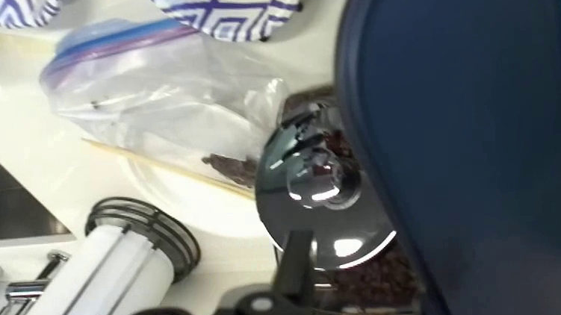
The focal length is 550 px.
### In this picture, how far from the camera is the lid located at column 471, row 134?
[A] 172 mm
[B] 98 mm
[A]

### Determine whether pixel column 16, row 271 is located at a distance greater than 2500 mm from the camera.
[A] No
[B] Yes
[A]

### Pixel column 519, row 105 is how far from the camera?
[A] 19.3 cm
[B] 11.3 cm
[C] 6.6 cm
[A]

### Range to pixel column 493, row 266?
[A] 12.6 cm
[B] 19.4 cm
[B]

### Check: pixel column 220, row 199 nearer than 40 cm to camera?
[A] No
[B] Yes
[A]

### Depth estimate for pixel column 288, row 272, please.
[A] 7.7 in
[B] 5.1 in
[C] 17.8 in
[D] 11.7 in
[B]

